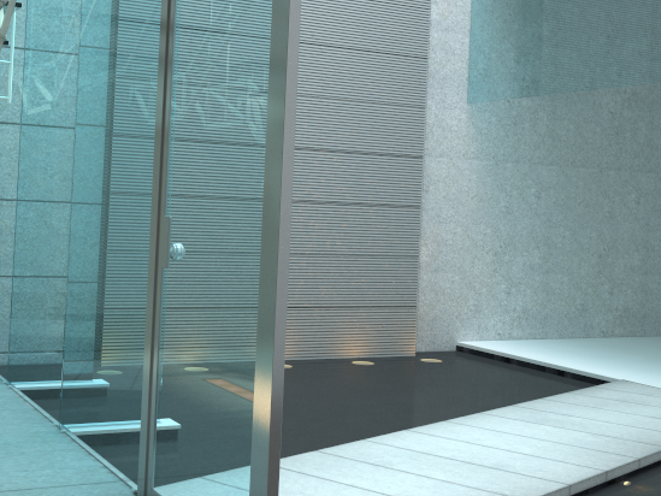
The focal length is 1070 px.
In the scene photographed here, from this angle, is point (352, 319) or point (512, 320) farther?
point (512, 320)

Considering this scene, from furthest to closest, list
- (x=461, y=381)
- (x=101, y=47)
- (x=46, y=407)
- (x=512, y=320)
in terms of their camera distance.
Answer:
(x=512, y=320) > (x=461, y=381) > (x=46, y=407) > (x=101, y=47)

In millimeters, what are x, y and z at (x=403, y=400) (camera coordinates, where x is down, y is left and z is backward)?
(726, -352, -5160)

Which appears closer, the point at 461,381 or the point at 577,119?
the point at 461,381

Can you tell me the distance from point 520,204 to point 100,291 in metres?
4.27

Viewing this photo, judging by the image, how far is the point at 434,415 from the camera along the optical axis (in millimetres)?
4804

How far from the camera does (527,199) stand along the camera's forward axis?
7282mm

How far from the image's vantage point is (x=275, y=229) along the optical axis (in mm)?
2333

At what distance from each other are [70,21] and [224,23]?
62.1 inches

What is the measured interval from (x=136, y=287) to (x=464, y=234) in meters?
4.12

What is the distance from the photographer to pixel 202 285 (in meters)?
2.72

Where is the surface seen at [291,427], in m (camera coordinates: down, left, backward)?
(0.73, 0.16, -4.42)

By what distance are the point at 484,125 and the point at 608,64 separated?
1.37 meters

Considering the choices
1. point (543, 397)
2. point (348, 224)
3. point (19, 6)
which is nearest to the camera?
point (19, 6)

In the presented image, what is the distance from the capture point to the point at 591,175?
7.54m

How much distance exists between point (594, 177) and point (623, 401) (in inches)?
112

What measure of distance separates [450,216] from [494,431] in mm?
2922

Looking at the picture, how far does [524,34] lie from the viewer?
255 inches

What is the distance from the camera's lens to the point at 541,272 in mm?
7368

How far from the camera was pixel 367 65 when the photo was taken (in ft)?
21.0

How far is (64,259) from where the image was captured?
3966mm

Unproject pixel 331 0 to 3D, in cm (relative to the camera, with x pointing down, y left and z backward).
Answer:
(-148, -1, -629)

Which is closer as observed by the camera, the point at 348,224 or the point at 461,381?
the point at 461,381
